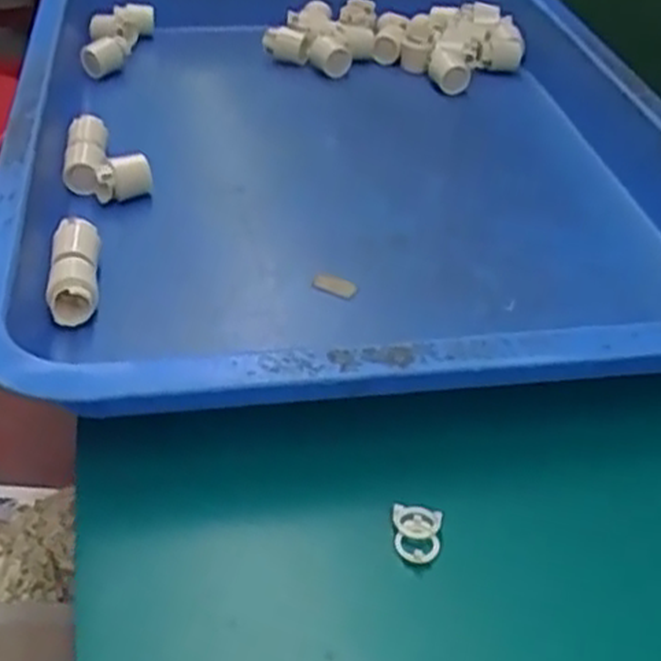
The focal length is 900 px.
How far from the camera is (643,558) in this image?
1.072ft

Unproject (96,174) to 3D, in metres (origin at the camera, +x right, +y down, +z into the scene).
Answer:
(-0.116, -0.077, 0.441)

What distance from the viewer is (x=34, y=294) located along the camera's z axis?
36.9 centimetres

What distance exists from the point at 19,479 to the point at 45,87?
2.565 ft

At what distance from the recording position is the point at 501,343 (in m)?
0.322

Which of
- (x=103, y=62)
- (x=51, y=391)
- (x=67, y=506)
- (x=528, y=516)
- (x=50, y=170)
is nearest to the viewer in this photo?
(x=51, y=391)

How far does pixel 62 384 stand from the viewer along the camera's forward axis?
303 mm

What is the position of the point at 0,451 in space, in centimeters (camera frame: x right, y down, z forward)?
(-39.7, 14.6, 106.9)

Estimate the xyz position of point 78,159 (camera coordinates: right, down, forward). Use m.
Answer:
(-0.128, -0.087, 0.454)

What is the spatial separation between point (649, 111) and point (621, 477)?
0.780 ft

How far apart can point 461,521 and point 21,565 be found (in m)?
0.824

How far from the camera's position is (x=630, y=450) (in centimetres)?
34.5

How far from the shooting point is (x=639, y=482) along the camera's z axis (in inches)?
13.29

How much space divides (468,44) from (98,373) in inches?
15.05

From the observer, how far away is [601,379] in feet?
1.186

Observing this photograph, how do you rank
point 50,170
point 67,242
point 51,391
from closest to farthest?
point 51,391
point 67,242
point 50,170

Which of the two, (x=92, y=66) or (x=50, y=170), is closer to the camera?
(x=50, y=170)

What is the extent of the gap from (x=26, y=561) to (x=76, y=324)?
760mm

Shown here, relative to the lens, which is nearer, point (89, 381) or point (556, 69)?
point (89, 381)

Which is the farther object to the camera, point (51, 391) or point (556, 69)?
point (556, 69)

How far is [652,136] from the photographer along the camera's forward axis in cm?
50.0

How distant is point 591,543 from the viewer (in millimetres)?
331

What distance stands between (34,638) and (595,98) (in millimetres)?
543
